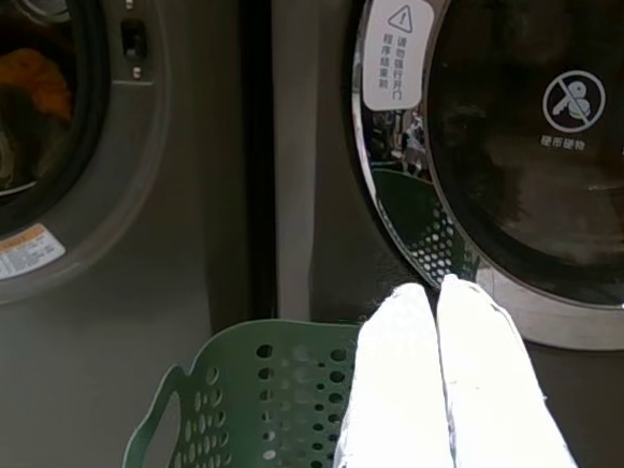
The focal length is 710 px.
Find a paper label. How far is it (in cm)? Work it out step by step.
Pixel: (400, 11)
Edges: (363, 44), (424, 54)
Apparent size = sqrt((424 - 363)^2 + (54 - 44)^2) = 62 px
Actual size ≈ 5.1 cm
Distance = focal length * actual size / apparent size = 710 * 5.1 / 62 = 58.4 cm
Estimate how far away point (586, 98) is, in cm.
60.4
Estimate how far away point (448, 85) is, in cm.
59.6
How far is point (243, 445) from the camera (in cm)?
80.6
